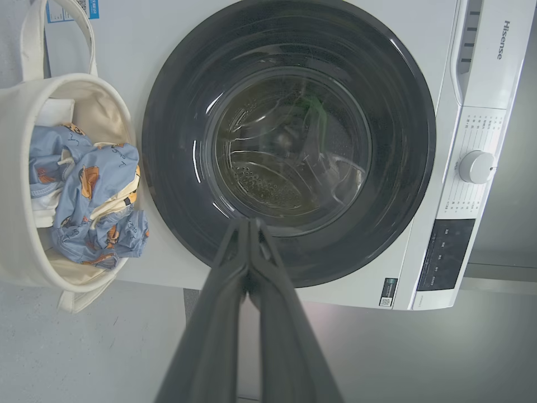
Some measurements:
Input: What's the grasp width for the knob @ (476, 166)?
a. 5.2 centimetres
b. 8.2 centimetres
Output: a. 5.2 centimetres
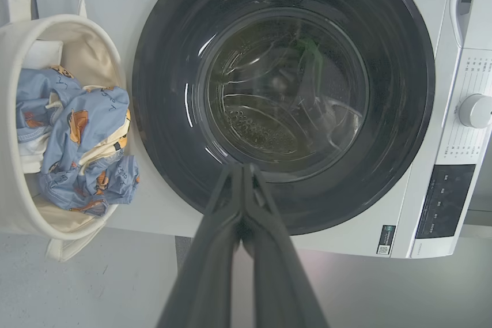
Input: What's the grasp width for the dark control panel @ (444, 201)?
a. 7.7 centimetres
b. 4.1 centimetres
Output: a. 7.7 centimetres
